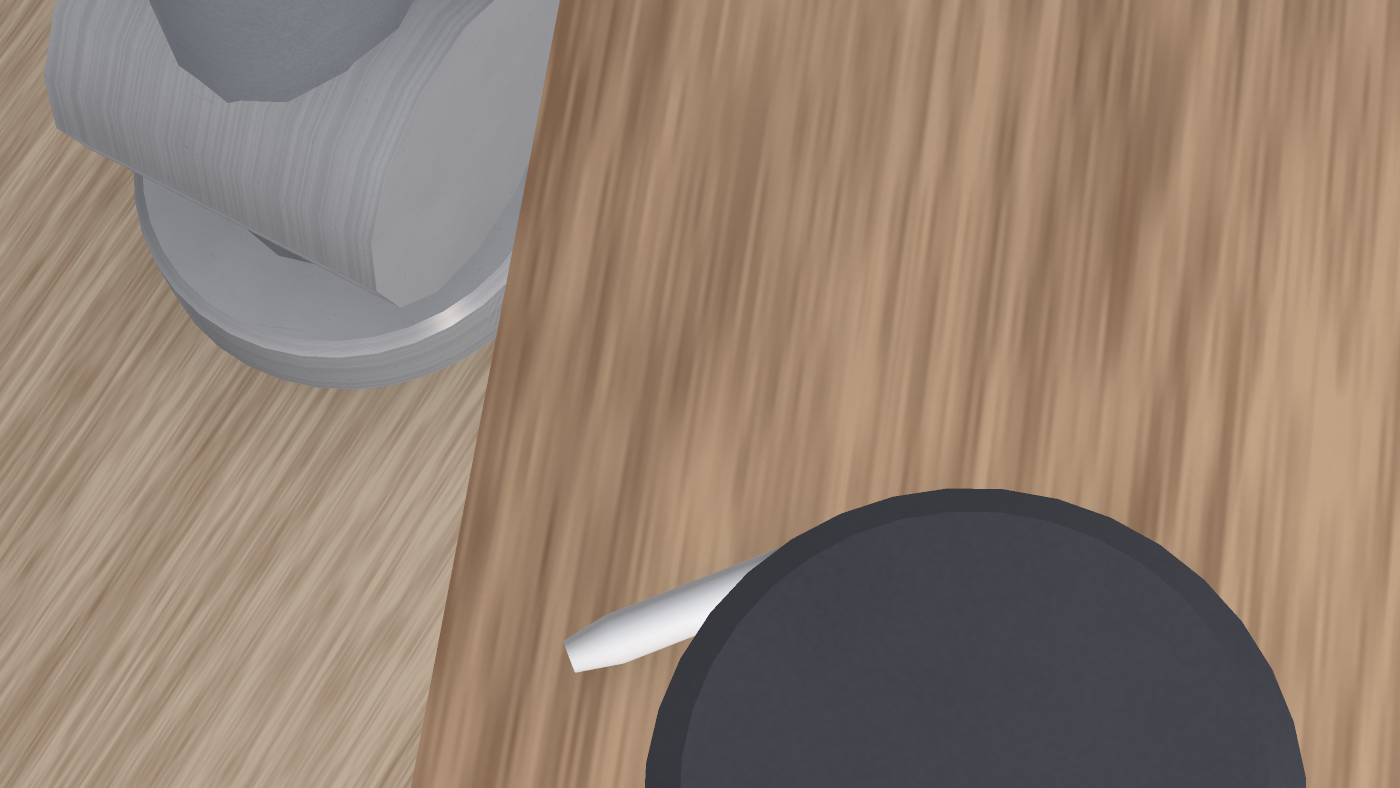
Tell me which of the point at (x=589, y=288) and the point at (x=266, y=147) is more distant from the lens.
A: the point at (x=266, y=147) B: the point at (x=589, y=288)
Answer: A
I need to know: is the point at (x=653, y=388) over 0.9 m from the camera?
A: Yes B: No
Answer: B
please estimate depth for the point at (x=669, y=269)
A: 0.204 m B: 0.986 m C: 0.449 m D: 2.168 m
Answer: C
